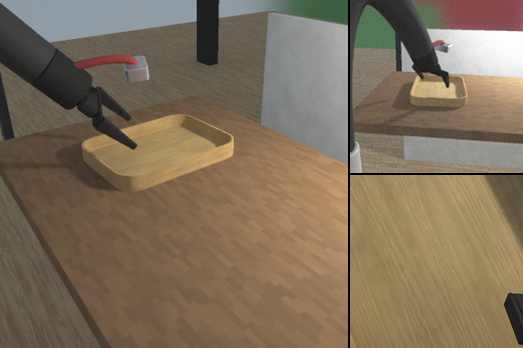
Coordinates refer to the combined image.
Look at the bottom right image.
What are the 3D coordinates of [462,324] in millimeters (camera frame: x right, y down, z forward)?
(20, 49, 159)

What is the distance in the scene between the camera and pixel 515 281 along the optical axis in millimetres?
158

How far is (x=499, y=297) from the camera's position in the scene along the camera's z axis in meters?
0.158

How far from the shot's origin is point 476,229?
0.533 ft

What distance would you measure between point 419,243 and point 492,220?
0.201ft

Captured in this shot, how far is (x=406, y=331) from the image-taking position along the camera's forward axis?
0.162 m

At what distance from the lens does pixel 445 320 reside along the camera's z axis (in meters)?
0.160

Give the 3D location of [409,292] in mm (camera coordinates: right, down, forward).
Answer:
(-22, 25, 164)

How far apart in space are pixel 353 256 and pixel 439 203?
8.5cm

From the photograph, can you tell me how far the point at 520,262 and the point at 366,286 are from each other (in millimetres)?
126

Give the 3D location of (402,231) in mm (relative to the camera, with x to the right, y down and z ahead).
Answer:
(-29, -25, 168)

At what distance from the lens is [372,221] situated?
0.170m

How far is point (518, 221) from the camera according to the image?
160mm

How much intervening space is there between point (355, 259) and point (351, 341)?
0.068 m

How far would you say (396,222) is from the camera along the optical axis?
168mm

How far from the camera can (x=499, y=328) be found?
157 mm
